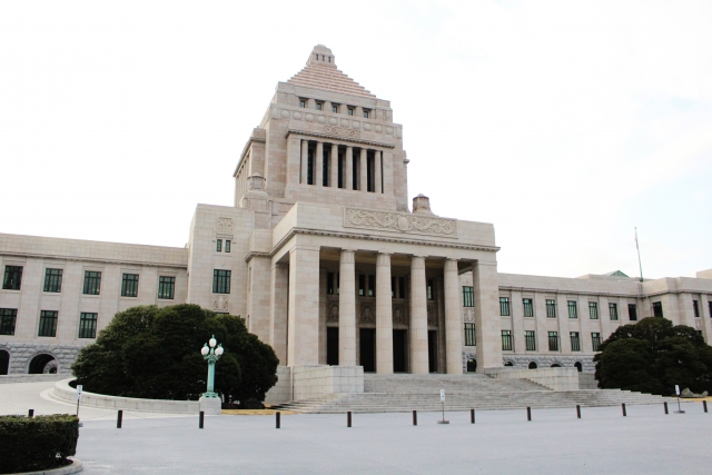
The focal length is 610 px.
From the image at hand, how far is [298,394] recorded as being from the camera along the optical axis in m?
36.4

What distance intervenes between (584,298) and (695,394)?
20.3 m

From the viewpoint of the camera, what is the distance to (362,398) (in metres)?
30.8

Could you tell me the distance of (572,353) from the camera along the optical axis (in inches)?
2352

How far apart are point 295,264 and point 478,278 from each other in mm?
13923

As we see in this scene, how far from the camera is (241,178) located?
63.1 meters

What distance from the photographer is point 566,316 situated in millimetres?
60562

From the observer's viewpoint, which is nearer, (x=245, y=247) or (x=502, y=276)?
(x=245, y=247)

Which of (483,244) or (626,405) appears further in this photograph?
(483,244)

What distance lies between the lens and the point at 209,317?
33.9 m

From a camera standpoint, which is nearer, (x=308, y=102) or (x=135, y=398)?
(x=135, y=398)

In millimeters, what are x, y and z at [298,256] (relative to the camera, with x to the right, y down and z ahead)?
(-3732, 1232, 39938)

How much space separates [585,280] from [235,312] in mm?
36022

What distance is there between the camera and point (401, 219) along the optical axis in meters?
42.9

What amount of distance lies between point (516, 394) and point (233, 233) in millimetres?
24858

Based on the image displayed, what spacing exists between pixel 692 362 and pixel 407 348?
20.0 metres

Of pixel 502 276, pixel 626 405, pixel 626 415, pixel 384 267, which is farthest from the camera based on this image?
pixel 502 276

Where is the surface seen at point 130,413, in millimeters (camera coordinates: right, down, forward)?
(-9789, 7638, 26641)

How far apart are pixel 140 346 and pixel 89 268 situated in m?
19.8

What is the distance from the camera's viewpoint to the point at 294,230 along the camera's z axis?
1575 inches

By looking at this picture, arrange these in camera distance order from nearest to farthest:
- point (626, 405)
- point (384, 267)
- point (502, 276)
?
point (626, 405), point (384, 267), point (502, 276)

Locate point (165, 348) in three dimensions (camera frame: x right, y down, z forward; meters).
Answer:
(-9.64, 5.62, 30.97)

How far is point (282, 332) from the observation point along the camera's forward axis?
43562 mm
